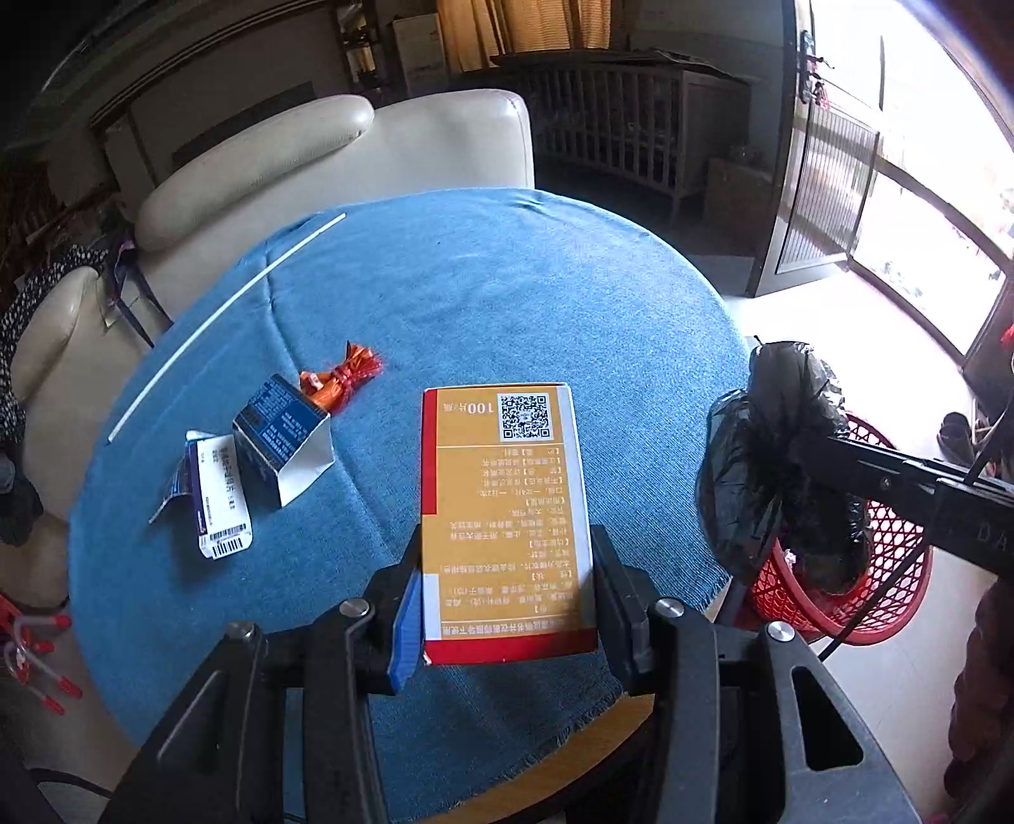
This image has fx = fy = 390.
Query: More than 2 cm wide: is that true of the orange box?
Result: yes
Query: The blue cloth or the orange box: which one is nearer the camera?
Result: orange box
